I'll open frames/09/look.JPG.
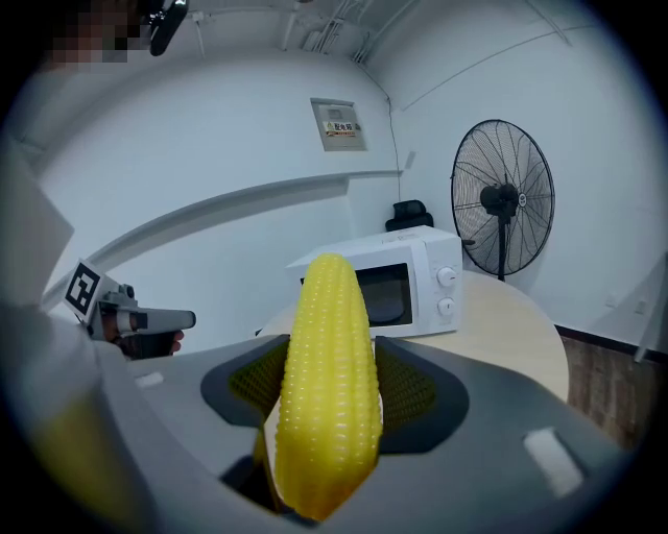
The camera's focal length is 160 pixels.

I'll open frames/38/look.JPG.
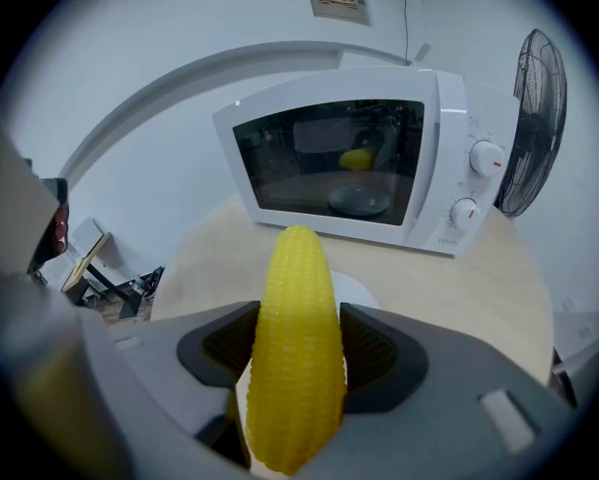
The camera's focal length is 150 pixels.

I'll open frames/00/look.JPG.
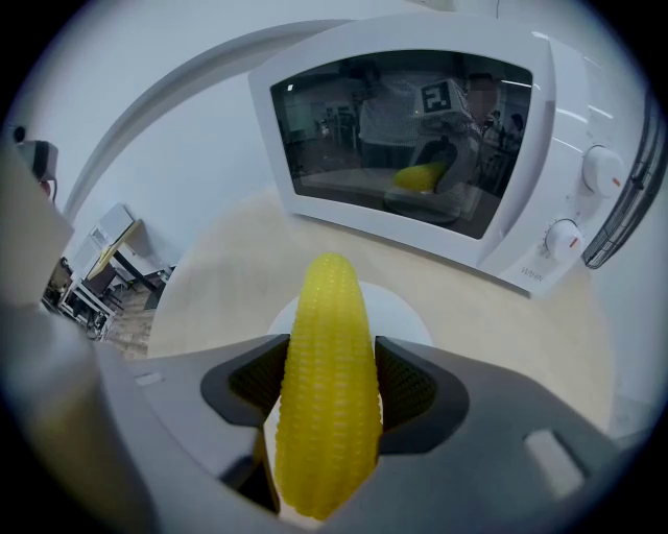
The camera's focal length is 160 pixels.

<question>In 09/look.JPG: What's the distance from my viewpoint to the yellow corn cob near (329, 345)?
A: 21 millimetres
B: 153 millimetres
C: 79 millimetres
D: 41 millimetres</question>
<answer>C</answer>
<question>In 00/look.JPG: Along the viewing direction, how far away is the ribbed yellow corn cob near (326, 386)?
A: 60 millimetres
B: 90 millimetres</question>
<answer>A</answer>
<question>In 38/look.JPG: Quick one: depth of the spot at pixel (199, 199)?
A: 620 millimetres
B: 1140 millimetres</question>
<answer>A</answer>
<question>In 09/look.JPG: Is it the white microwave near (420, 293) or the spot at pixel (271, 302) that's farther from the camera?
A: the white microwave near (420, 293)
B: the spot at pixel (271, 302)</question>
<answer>B</answer>
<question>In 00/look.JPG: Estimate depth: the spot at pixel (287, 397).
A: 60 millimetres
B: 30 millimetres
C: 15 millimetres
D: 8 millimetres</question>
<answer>A</answer>
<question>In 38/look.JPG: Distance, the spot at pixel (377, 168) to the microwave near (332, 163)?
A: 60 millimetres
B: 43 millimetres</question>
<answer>A</answer>
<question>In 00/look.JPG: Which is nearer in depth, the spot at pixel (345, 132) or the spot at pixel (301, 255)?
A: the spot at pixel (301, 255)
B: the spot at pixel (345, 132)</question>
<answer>B</answer>
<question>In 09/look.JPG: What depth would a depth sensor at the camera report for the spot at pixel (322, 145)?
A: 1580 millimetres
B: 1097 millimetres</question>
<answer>B</answer>
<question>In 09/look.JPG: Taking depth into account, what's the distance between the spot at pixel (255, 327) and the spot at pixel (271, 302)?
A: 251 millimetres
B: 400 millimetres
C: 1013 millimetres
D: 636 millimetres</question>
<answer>A</answer>
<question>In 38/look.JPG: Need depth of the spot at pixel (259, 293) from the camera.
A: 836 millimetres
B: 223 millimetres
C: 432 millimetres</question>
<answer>B</answer>
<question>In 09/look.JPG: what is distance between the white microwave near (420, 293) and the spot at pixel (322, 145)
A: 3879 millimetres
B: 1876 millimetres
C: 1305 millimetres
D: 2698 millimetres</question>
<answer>C</answer>
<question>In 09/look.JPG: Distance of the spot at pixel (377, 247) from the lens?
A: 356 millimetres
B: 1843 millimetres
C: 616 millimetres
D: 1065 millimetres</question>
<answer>A</answer>
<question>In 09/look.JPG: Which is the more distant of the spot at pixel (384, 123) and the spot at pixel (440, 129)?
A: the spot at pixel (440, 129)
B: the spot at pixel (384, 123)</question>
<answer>B</answer>
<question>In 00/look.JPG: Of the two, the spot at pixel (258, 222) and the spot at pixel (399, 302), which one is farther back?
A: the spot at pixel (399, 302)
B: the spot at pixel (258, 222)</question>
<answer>B</answer>
